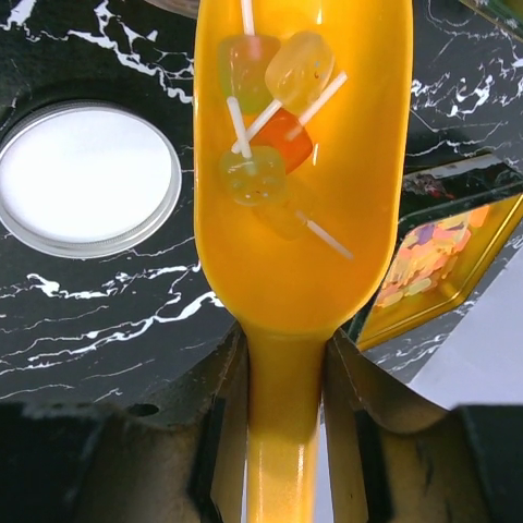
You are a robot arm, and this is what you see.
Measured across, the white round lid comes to 0.086m.
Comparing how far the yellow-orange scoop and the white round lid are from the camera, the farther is the white round lid.
